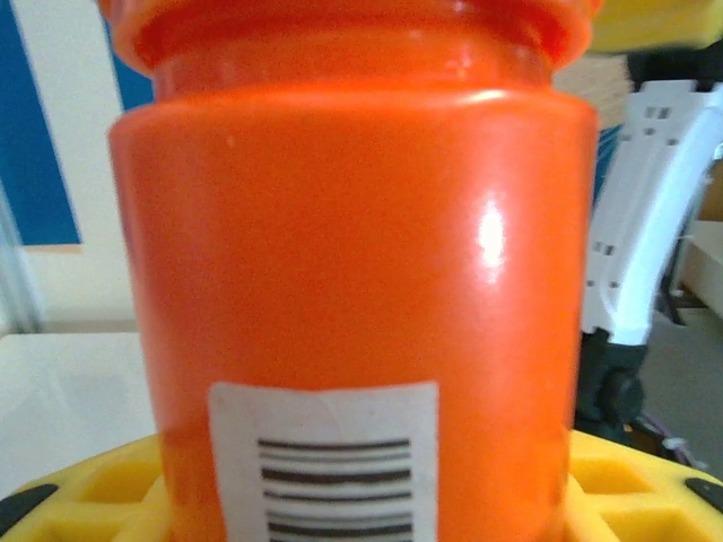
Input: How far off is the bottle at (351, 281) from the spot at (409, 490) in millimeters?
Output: 25
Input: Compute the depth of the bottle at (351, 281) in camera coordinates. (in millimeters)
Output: 45
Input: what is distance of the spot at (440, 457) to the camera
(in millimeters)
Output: 49
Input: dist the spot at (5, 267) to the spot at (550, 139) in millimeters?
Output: 862
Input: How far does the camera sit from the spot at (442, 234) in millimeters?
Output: 45
